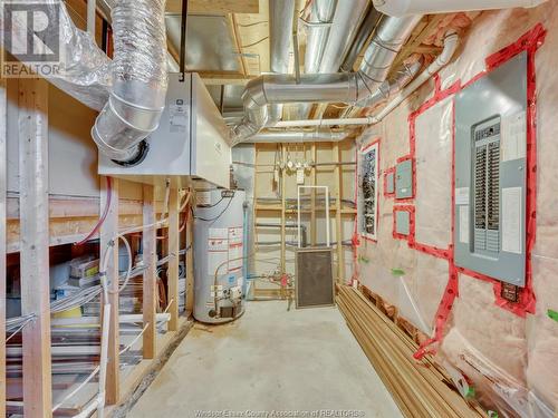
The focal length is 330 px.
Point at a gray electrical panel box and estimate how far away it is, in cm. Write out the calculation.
Position in the image: (492, 173)
Endpoints: (490, 275), (501, 66)
Size in pixels = sqrt((501 - 490)^2 + (275 - 66)^2) = 209 px
Real size ≈ 104.1 cm
Distance from the camera = focal length * real size / size in pixels = 330 * 104.1 / 209 = 164.4 cm
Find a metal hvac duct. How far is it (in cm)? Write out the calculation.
Position in the image: (325, 83)
Endpoints: (231, 129), (421, 18)
Size in pixels = sqrt((421 - 231)^2 + (129 - 18)^2) = 220 px
Real size ≈ 146.0 cm
Distance from the camera = focal length * real size / size in pixels = 330 * 146.0 / 220 = 219.0 cm
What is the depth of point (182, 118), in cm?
164.9
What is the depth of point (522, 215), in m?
1.453
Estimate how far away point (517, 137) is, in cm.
148.6
